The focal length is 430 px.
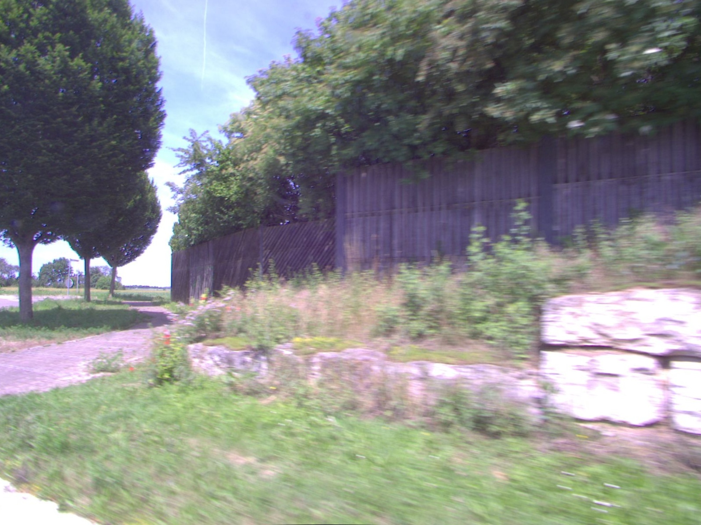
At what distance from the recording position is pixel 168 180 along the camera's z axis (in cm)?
1898

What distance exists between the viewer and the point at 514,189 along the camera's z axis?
5855 mm

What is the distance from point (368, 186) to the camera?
22.2 ft

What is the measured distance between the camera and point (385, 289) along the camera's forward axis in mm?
5842

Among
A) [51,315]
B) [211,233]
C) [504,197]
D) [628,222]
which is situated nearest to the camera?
[628,222]

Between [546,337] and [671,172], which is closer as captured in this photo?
[546,337]

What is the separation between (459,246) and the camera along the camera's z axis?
614 centimetres

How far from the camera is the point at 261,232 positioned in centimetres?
1356

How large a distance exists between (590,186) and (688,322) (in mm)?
2593

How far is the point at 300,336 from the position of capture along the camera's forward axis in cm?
515

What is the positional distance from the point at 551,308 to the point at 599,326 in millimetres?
363

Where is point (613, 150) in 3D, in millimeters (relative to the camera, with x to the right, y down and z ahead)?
(3126, -1290, 5375)

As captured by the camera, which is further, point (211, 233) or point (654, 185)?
point (211, 233)

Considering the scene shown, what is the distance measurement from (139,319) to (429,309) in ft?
39.5

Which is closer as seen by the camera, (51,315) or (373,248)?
(373,248)

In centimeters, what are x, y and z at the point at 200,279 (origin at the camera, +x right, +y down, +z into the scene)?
(-687, 75, 1928)

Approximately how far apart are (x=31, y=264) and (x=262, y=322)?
9630 mm

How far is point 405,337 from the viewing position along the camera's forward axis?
14.9 ft

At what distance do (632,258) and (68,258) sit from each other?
150 feet

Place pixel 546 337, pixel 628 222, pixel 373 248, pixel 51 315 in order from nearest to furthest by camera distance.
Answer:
pixel 546 337 → pixel 628 222 → pixel 373 248 → pixel 51 315

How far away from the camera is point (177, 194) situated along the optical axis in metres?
19.2

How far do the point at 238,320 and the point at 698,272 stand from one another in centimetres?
483

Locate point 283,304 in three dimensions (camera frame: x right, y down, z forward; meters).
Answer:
(-0.88, 0.53, 5.54)
